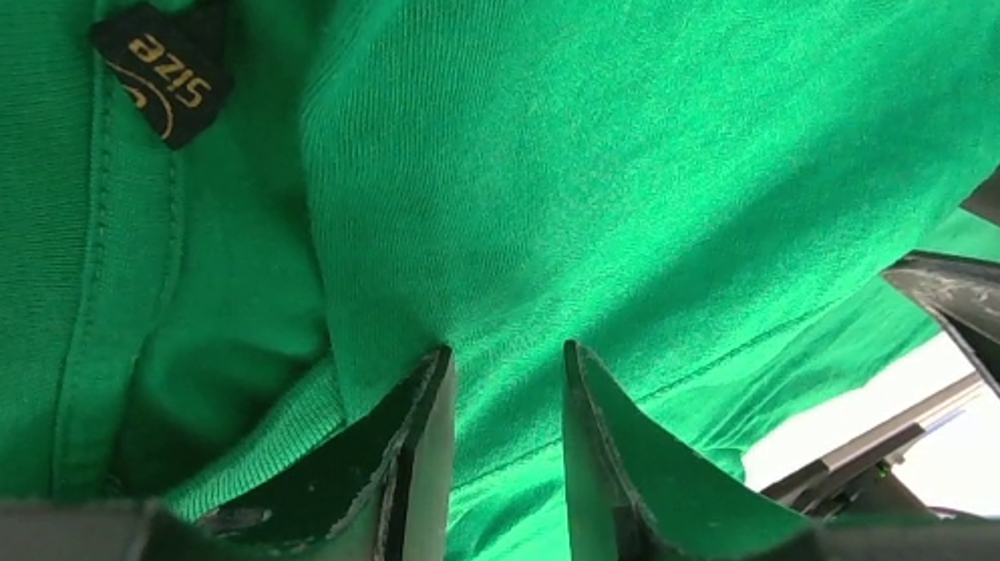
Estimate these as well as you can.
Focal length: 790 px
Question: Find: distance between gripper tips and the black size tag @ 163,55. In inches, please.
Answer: 3.5

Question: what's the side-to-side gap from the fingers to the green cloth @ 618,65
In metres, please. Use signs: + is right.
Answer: 0.018

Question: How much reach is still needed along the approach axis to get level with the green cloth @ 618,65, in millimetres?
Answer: 21

